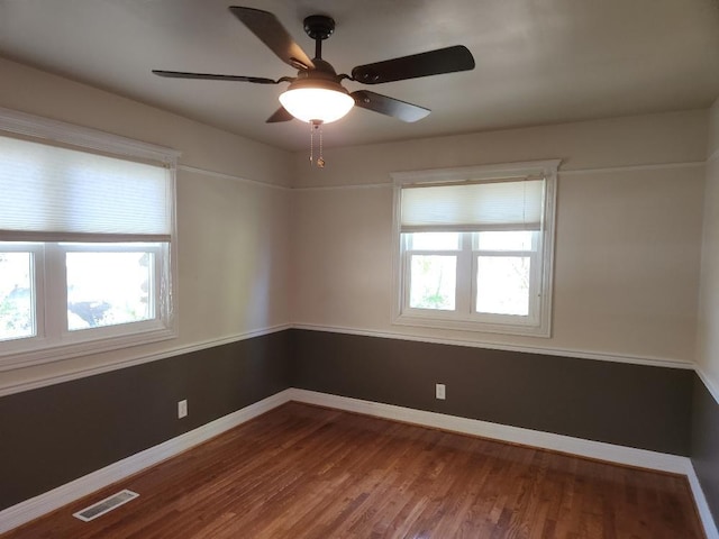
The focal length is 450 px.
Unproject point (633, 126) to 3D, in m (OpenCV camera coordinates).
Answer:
(1.98, -1.03, 3.25)

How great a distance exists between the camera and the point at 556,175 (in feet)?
11.4

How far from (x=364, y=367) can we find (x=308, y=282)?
1033mm

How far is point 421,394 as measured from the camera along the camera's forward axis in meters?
4.07

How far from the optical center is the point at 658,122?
3176mm

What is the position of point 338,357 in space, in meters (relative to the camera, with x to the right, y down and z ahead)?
(-0.21, 0.88, 4.46)

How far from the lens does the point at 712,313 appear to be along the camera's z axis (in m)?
2.71

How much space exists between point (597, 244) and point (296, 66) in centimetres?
268

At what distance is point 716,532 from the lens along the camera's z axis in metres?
2.35

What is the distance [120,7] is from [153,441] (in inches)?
109

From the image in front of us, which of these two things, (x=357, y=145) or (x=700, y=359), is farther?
(x=357, y=145)

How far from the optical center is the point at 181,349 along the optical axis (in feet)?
11.4

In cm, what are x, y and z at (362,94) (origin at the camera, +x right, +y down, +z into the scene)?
(1, -77, 197)

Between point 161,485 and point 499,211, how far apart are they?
318cm

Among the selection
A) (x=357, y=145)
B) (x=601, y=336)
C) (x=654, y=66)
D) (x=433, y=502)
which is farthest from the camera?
(x=357, y=145)

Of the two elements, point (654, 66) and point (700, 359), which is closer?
point (654, 66)

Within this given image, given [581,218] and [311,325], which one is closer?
[581,218]

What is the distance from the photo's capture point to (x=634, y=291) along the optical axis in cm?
327

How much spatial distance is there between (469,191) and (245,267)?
2.08 m

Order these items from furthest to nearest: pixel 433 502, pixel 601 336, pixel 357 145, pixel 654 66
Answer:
pixel 357 145
pixel 601 336
pixel 433 502
pixel 654 66

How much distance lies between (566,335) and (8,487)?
3744 mm

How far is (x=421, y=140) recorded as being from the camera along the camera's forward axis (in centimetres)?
400

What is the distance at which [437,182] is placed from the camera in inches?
154
